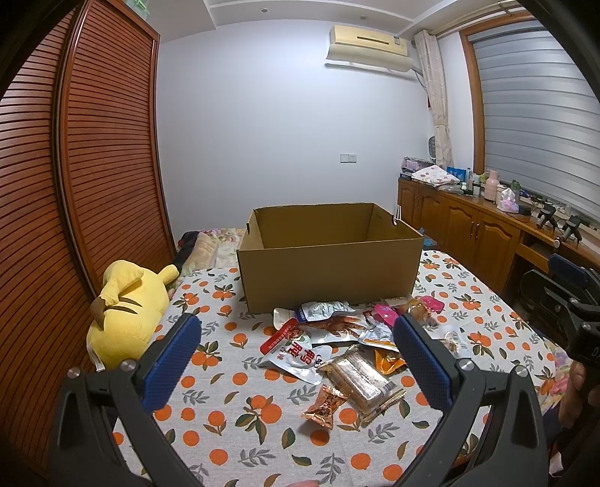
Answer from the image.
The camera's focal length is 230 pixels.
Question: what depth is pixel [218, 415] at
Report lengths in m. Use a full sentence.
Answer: In camera coordinates, pixel [218, 415] has a depth of 0.203 metres.

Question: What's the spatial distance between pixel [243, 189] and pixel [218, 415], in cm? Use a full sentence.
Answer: Pixel [243, 189] and pixel [218, 415] sit about 210.3 centimetres from each other.

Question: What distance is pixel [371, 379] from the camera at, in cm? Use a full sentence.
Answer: Pixel [371, 379] has a depth from the camera of 22.6 centimetres.

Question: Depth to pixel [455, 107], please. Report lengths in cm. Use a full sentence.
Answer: In this image, the depth of pixel [455, 107] is roughly 149.7 centimetres.

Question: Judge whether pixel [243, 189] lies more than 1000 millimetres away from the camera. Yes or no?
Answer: Yes.

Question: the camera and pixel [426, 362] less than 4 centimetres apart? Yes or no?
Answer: No.

